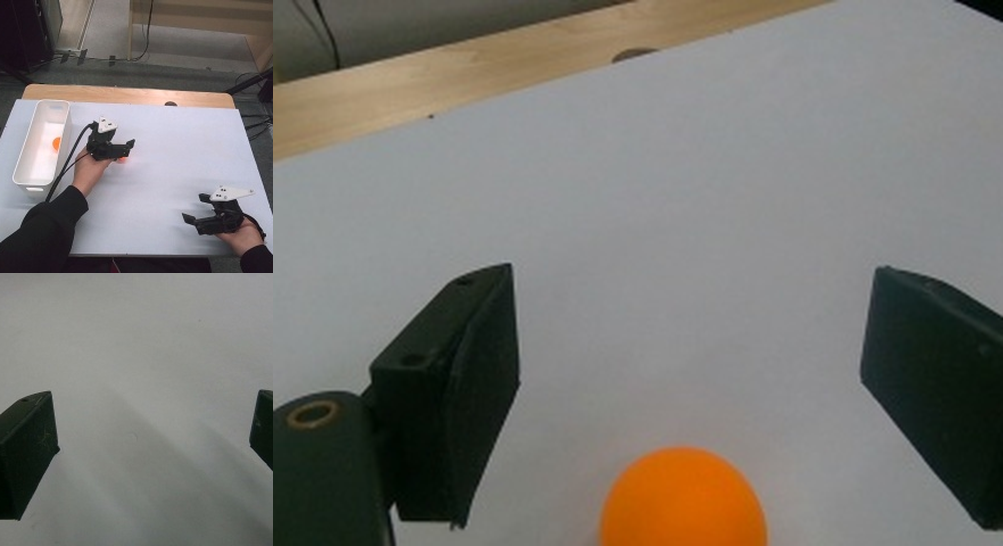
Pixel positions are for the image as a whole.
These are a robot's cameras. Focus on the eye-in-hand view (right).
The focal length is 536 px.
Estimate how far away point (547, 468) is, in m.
0.156
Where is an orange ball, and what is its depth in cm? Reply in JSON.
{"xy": [681, 520], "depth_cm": 11.6}
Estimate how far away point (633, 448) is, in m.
0.163
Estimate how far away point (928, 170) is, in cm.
26.7
